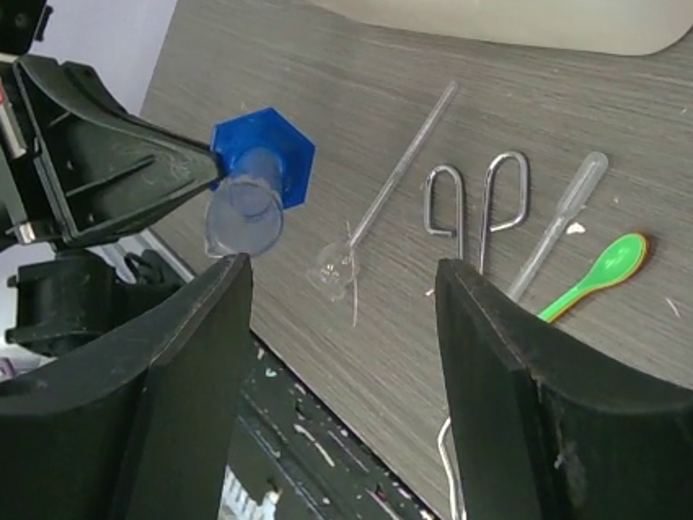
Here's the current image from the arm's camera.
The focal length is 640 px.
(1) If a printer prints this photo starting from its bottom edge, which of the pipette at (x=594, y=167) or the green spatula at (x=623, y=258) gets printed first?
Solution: the green spatula
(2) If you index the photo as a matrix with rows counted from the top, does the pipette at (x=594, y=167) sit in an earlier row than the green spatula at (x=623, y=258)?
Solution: yes
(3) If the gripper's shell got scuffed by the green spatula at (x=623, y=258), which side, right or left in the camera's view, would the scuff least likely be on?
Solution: left
